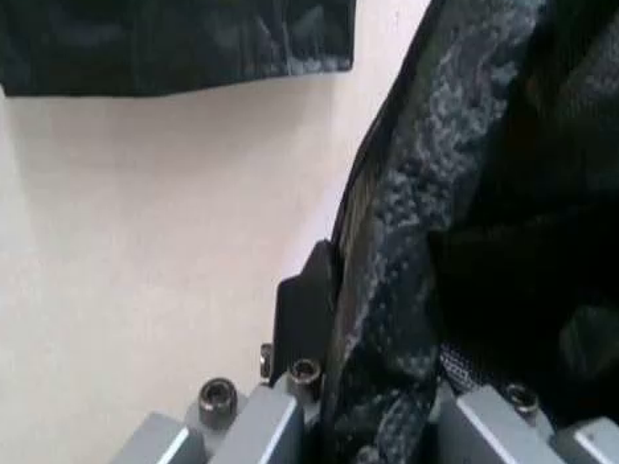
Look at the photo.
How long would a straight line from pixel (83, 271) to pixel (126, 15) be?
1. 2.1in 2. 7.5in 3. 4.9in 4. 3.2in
2
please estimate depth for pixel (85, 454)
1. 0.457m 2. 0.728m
1
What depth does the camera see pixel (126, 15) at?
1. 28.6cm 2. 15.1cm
1
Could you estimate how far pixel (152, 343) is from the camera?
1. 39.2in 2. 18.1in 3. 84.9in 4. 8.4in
2
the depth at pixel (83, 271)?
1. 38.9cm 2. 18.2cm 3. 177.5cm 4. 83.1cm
1
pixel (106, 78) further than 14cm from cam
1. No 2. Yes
2
